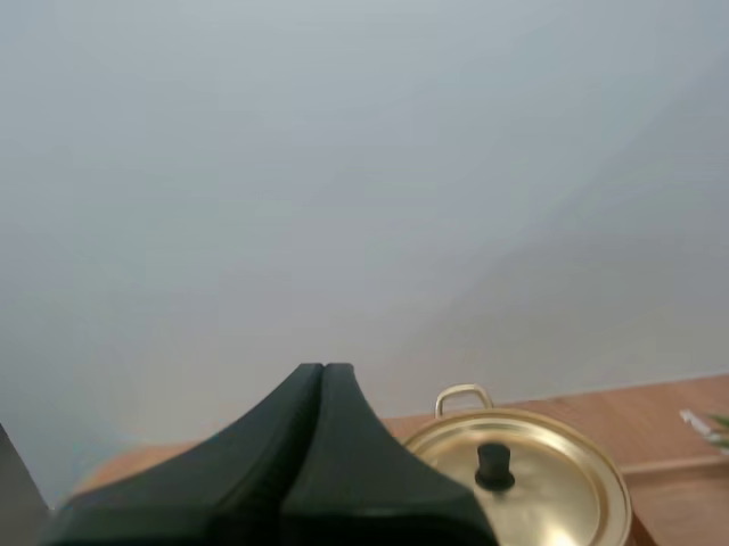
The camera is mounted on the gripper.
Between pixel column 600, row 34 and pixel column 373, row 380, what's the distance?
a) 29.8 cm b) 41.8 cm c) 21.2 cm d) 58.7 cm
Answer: b
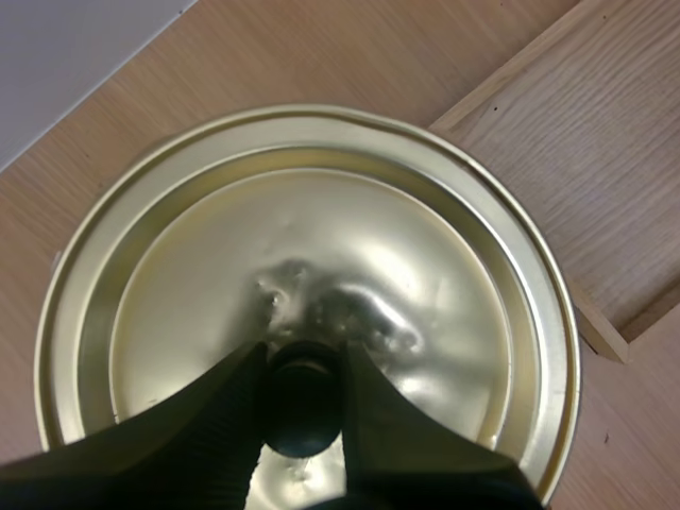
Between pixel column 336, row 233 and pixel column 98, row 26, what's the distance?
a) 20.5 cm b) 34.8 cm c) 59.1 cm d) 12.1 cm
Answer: a
